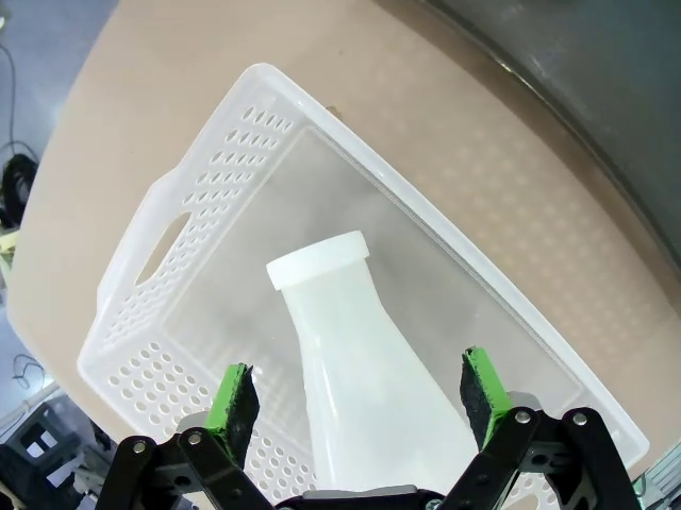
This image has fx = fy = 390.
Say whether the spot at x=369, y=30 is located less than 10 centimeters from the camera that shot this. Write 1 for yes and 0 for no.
0
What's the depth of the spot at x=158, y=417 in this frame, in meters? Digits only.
0.210
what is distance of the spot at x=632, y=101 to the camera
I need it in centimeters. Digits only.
16.9
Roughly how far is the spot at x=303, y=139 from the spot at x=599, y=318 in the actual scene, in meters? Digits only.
0.217
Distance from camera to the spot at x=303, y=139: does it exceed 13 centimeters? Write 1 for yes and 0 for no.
1
